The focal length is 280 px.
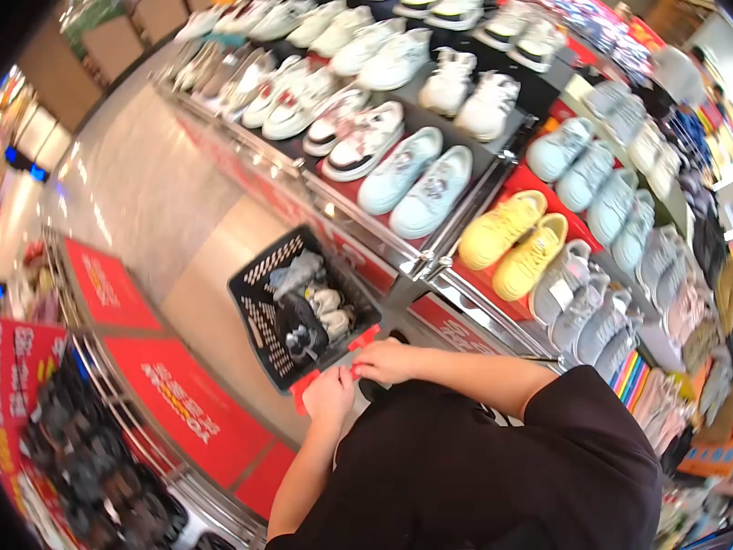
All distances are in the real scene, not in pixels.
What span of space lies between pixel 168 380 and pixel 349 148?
41.41 inches

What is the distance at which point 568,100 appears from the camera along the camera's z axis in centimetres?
47.8

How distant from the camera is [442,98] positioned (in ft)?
1.69

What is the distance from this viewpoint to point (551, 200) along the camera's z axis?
0.54m

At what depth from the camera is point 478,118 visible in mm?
497

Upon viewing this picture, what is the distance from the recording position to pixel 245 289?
100.2 centimetres

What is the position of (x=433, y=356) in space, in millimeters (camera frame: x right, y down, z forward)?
(111, 136, 448)

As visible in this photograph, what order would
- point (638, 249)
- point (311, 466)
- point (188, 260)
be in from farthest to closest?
1. point (188, 260)
2. point (638, 249)
3. point (311, 466)

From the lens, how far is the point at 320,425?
1.462 ft

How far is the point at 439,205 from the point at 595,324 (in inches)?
19.15

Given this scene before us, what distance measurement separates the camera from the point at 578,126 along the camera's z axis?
467 mm

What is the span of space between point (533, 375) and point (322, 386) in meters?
0.36

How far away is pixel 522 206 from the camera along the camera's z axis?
0.52 metres

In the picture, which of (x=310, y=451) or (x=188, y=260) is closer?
(x=310, y=451)

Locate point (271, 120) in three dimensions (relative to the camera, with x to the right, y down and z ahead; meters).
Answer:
(-0.251, -0.398, 0.621)

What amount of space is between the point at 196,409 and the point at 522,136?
1.57 meters

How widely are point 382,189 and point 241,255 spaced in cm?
116.9

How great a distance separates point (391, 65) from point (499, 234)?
46.4cm

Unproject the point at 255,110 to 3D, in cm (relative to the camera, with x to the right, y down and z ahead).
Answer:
(-30.8, -44.8, 62.9)

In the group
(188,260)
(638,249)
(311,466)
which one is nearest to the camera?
(311,466)

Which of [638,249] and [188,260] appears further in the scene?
[188,260]

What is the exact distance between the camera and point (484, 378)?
1.245 feet
